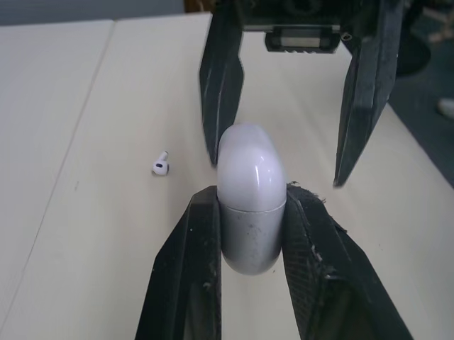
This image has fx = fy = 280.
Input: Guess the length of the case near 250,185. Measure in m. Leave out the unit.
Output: 0.047
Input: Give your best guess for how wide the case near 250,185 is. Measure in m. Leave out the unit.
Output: 0.019
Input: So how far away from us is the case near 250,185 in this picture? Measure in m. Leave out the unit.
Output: 0.075
